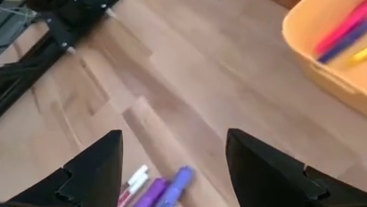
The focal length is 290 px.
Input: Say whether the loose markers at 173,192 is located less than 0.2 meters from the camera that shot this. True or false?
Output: False.
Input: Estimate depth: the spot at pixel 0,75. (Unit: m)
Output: Roughly 0.501 meters from the viewpoint.
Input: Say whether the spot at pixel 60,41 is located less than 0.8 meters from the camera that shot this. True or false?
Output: True.
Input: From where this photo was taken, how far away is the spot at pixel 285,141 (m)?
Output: About 0.336 meters from the camera.
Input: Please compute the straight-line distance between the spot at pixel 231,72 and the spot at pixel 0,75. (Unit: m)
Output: It's about 0.420 meters.
